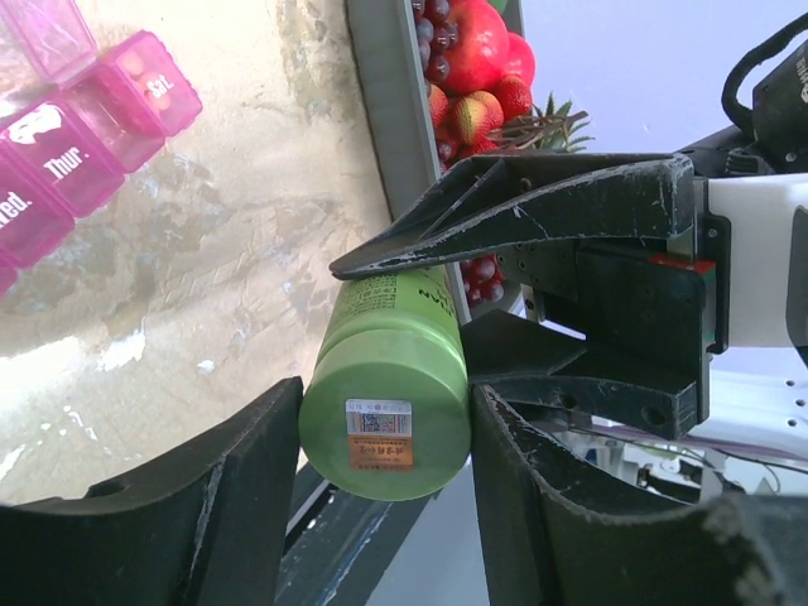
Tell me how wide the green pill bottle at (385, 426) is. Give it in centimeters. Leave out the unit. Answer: 4.5
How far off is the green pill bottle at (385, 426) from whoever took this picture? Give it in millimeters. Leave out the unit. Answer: 135
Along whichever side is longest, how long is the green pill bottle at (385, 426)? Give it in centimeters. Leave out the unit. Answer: 7.3
